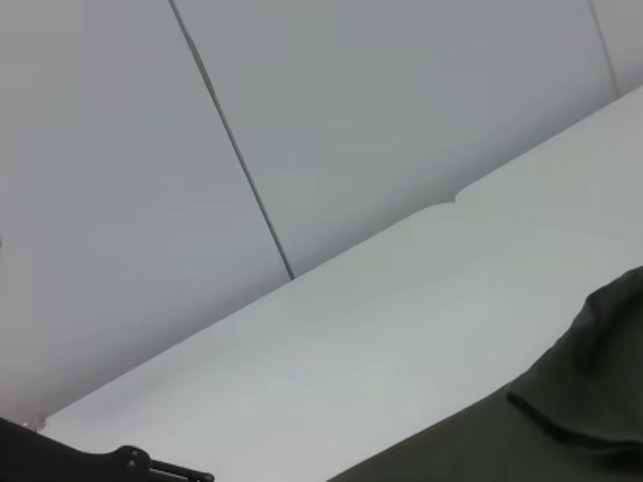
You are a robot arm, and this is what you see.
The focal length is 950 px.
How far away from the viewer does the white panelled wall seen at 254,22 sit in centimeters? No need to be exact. 81
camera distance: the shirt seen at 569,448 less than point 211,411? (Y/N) Y.
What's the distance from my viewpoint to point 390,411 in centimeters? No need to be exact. 58
